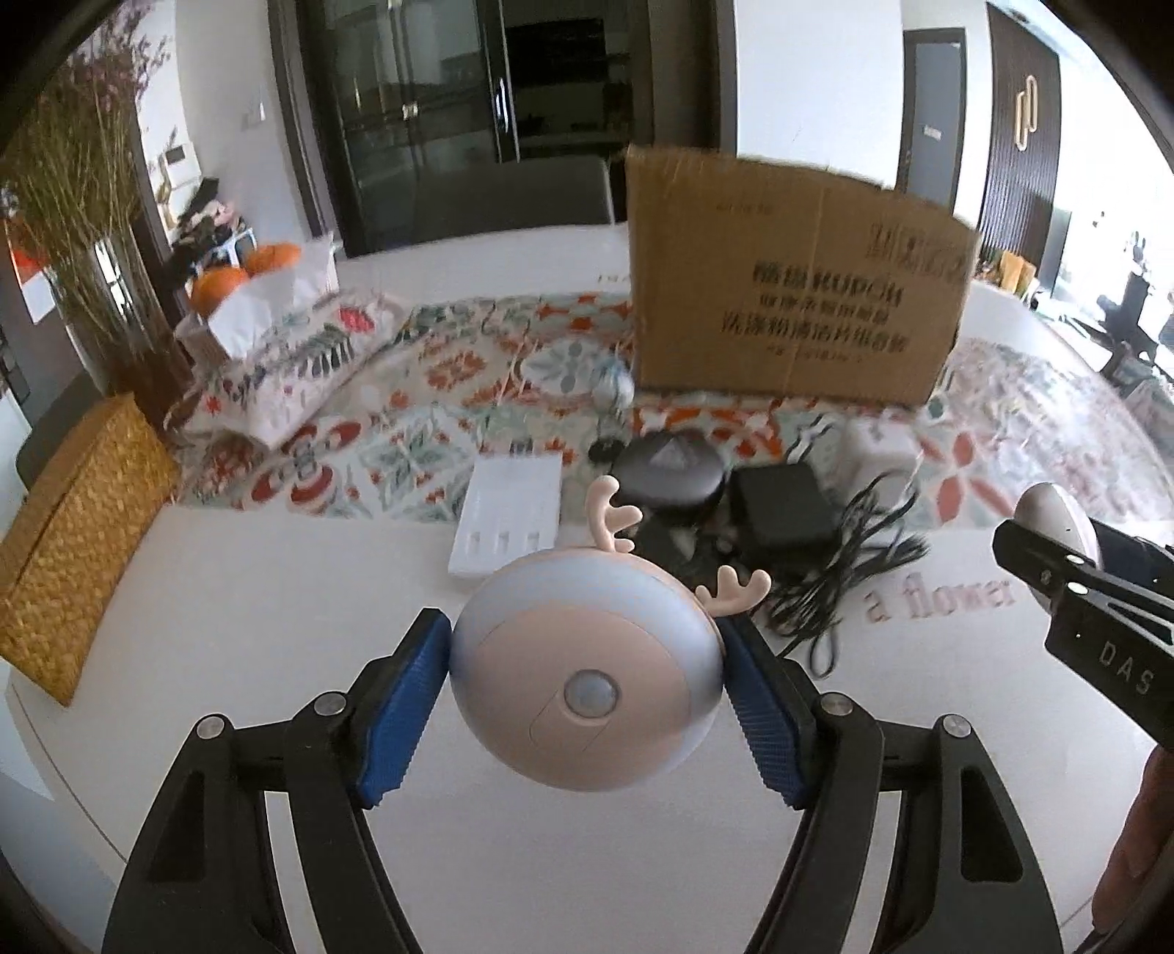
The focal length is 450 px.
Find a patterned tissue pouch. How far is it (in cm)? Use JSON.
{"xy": [293, 366], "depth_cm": 28.6}
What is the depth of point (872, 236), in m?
0.18
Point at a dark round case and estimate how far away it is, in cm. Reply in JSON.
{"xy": [668, 473], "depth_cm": 21.1}
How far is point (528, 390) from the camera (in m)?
0.31
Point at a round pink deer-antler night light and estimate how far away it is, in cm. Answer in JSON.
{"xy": [582, 678], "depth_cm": 8.7}
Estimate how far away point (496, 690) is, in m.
0.09
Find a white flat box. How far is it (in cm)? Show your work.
Location: (509, 521)
Endpoints: (460, 513), (559, 518)
Span in pixels = sqrt((559 - 460)^2 + (518 - 513)^2) = 99 px
Real span ≈ 4.9 cm
Distance = focal length * real span / span in pixels = 450 * 4.9 / 99 = 22.3 cm
